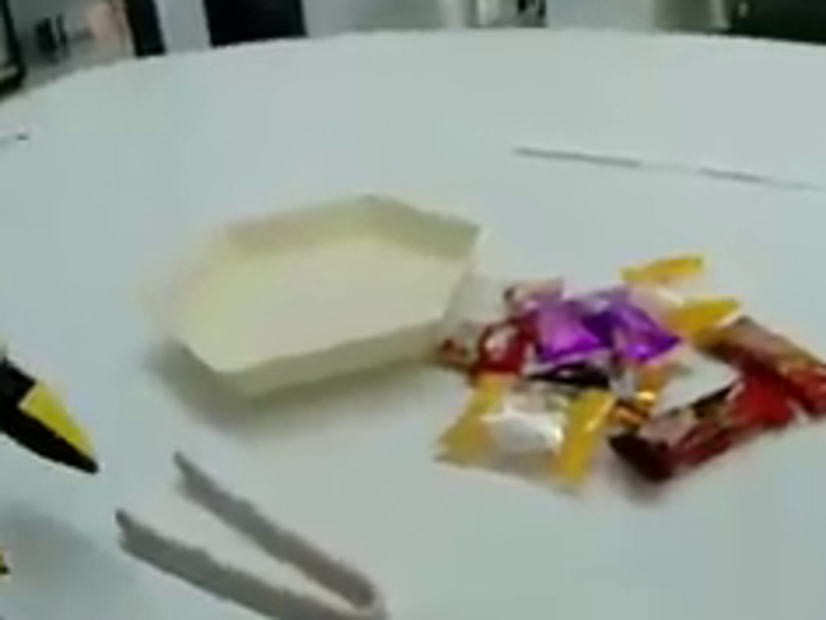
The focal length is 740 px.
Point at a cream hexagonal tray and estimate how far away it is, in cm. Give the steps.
Location: (323, 292)
Endpoints: (167, 326), (471, 259)
Size in pixels = √((471 − 167)² + (326 − 259)²) = 311 px
Real size ≈ 20.2 cm
Depth = focal length × real size ÷ size in pixels = 740 × 20.2 ÷ 311 = 48.1 cm
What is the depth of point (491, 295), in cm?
46.2
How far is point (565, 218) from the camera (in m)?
0.545
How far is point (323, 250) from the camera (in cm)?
52.8
